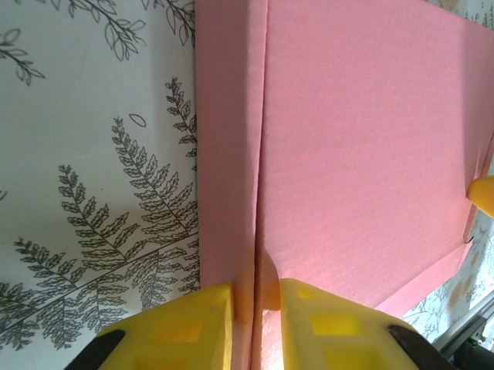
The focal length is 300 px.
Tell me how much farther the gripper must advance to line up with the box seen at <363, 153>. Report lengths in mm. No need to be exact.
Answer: about 32 millimeters
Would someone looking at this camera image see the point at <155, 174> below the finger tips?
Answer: no
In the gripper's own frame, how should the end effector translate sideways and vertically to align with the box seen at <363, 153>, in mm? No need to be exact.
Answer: right by 38 millimeters / up by 35 millimeters
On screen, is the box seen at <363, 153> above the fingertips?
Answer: yes
